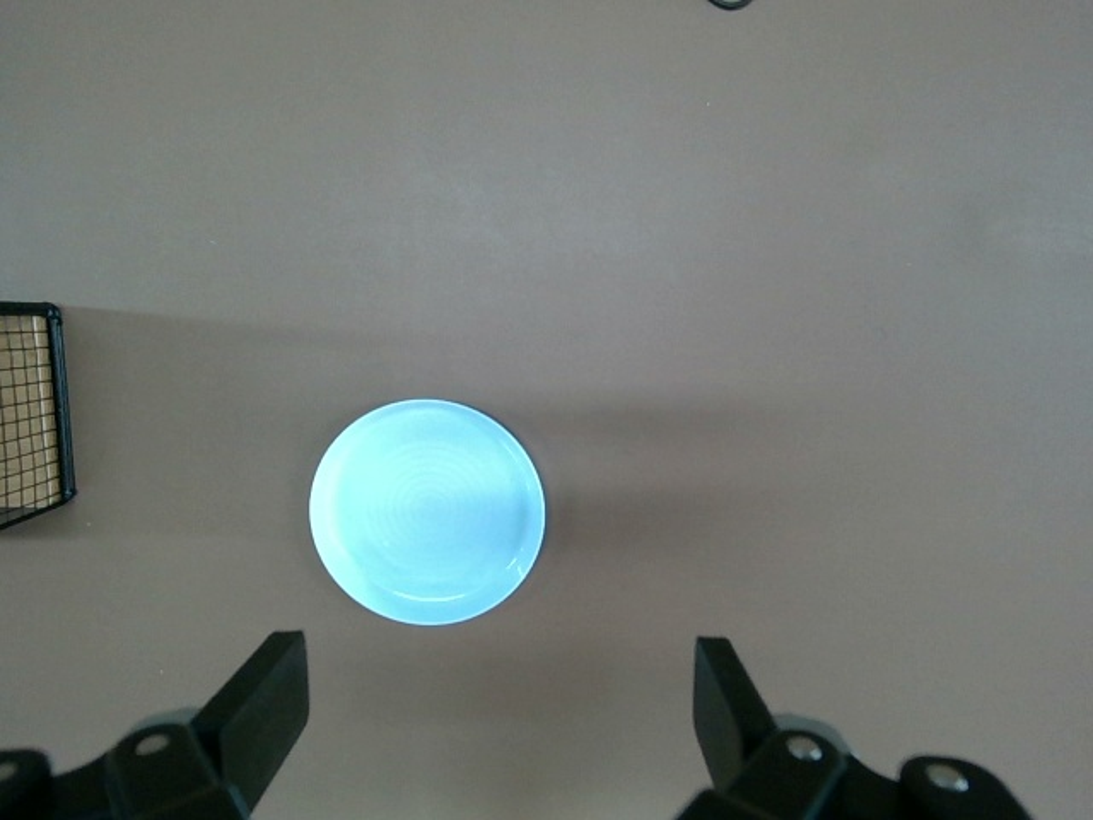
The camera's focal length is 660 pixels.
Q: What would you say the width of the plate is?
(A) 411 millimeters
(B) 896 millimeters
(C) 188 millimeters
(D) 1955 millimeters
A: (C) 188 millimeters
